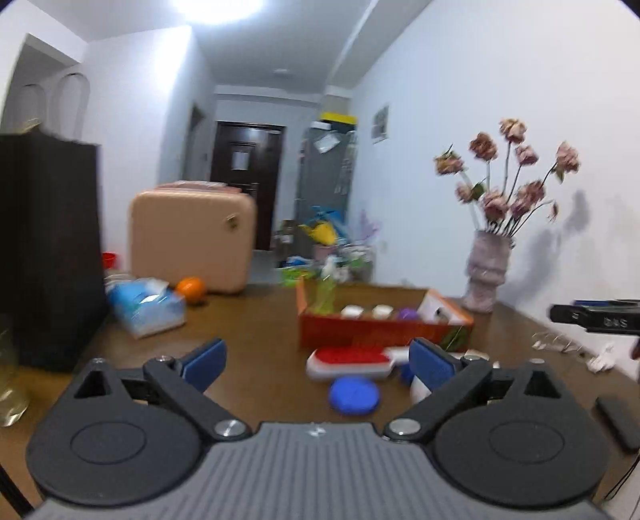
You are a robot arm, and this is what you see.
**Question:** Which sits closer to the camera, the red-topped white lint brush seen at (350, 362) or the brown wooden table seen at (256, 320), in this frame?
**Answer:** the red-topped white lint brush

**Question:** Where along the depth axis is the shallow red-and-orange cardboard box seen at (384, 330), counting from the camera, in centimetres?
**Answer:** 48.7 cm

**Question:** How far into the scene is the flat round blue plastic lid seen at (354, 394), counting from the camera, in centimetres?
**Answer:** 36.2 cm

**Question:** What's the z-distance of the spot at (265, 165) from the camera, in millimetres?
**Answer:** 4738 mm

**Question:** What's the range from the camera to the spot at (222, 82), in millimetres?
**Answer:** 3891 mm

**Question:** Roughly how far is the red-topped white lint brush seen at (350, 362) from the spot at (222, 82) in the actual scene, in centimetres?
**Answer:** 487.1 cm

